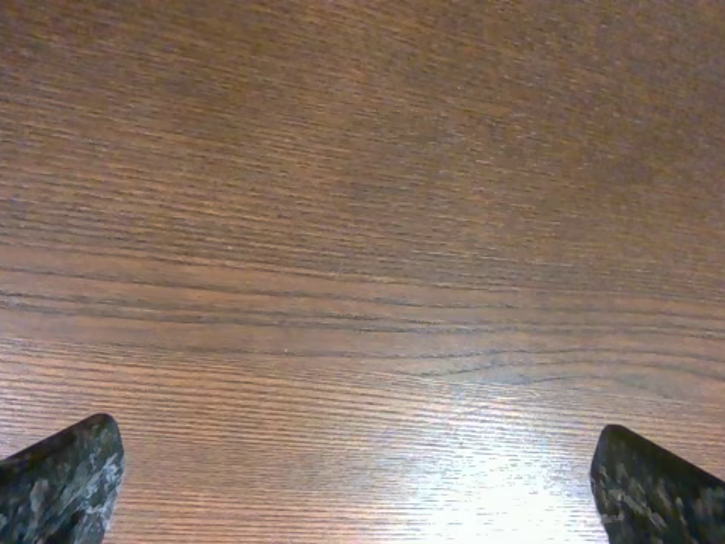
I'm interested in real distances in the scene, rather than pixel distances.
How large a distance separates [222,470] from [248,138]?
0.114 metres

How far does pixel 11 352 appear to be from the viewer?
15.1cm

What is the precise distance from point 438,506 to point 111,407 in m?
0.128

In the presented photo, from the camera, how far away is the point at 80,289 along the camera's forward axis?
0.152m

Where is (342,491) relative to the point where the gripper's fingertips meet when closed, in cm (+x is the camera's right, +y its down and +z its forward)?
(-0.8, 4.9, 8.9)

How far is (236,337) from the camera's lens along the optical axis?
165 millimetres

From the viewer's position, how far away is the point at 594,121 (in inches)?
6.96

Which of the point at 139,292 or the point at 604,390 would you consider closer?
the point at 139,292

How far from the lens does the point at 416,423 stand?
18.5cm

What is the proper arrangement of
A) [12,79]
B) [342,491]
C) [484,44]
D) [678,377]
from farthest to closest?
[678,377], [342,491], [484,44], [12,79]

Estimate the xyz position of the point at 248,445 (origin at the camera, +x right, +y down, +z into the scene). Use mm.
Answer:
(-40, 61, 173)

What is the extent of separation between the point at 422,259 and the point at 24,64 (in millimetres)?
133

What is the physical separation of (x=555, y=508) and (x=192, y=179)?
195 millimetres

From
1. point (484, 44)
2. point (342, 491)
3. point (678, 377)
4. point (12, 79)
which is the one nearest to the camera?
point (12, 79)

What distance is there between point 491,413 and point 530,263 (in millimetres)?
60

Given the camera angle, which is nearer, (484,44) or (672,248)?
(484,44)

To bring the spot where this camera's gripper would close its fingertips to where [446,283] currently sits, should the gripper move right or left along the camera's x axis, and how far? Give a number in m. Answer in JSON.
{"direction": "right", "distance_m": 0.030}

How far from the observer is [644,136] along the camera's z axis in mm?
182

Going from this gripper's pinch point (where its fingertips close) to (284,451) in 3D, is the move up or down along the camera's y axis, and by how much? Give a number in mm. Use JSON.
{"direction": "down", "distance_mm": 30}

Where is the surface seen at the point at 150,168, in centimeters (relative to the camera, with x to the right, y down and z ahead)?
(-6.5, -3.2, 15.0)

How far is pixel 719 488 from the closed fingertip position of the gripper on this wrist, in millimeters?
57

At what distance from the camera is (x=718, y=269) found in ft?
0.658

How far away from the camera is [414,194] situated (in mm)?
168

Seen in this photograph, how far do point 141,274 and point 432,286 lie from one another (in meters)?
0.097

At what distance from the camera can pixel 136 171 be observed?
0.489ft

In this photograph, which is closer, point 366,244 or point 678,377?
point 366,244

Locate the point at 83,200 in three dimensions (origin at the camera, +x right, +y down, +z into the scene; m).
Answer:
(-0.084, -0.022, 0.148)
